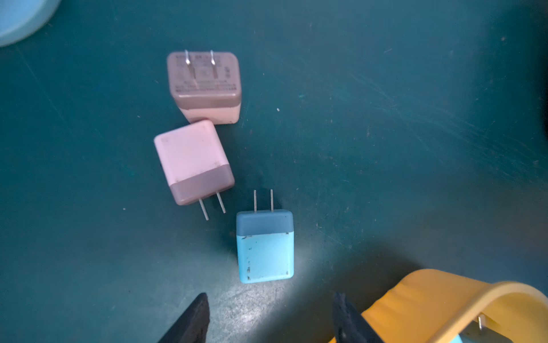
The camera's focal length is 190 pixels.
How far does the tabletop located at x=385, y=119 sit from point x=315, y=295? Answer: approximately 15.9 centimetres
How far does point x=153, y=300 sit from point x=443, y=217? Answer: approximately 26.1 centimetres
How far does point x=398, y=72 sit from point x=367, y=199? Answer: approximately 11.6 centimetres
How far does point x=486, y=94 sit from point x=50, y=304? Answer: approximately 41.1 centimetres
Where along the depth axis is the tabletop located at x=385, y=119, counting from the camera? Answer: approximately 17.6 centimetres
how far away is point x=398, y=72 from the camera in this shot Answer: approximately 17.9 centimetres
